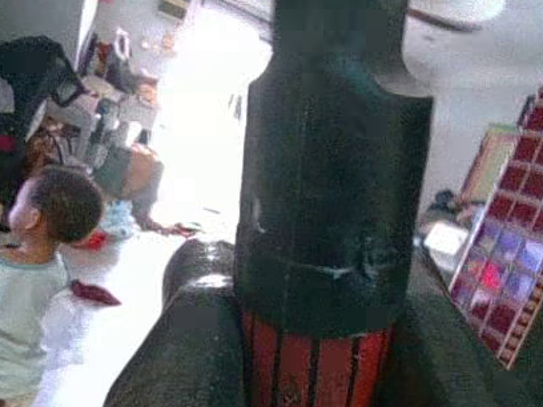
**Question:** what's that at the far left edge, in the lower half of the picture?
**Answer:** it's a small child with short dark hair in a light-coloured top, facing left.

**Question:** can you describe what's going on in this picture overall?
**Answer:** a big dark cylindrical piece with a red ribbed section below it fills the middle of the view, in front of a cluttered room. a small child is on the left near piles of stuff, and a very bright opening glows behind. on the right there's a tilted panel with a grid of reddish squares.

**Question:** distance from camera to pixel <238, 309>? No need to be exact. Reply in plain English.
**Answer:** About 0.07 m.

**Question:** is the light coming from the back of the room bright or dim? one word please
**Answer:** bright

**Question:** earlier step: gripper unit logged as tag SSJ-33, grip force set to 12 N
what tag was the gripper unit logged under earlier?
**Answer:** the gripper unit was logged under tag SSJ-33.

